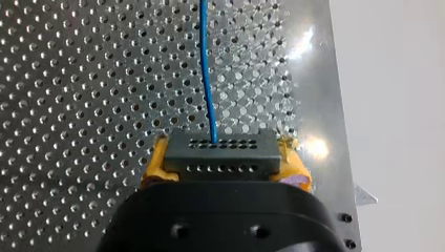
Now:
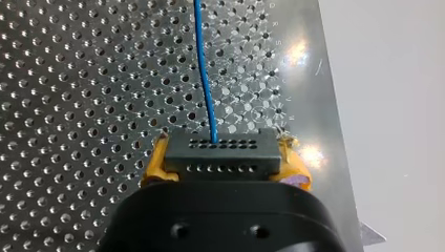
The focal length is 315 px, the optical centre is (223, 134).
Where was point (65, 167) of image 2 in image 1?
[75, 162]
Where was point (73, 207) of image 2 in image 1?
[82, 198]
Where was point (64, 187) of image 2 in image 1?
[73, 180]
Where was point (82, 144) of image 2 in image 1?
[91, 140]
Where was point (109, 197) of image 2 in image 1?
[115, 190]
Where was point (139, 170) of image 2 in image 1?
[142, 167]
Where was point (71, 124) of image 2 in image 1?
[82, 122]
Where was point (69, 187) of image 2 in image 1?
[78, 180]
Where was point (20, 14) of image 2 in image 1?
out of view
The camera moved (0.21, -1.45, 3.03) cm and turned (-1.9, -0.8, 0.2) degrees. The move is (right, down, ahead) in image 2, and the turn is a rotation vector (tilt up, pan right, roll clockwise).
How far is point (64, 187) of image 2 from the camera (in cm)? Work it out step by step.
In image 1: (73, 180)
Lens distortion: small
Without the rotation = (73, 180) rotated by (1.9, 0.8, -0.2) degrees = (79, 170)
Parallax in y = 170 - 187 = -17 px
Pixels from centre = 170 - 134 = 36 px
Depth = (focal length × move down - pixels from centre × move ahead) / parallax = (315 × (-1.45) - 36 × 3.03) / (-17) = (-456.75 - 109.08) / (-17) = -565.83 / (-17) = 33.3 cm
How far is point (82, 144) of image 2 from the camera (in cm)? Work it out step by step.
In image 1: (91, 140)
Lens distortion: small
Without the rotation = (91, 140) rotated by (1.9, 0.8, -0.2) degrees = (96, 130)
Parallax in x = 96 - 82 = 14 px
Pixels from centre = 96 - 223 = -127 px
Depth = (focal length × move right - pixels from centre × move ahead) / parallax = (315 × 0.21 - (-127) × 3.03) / 14 = (66.15 - (-384.81)) / 14 = 450.96 / 14 = 32.2 cm
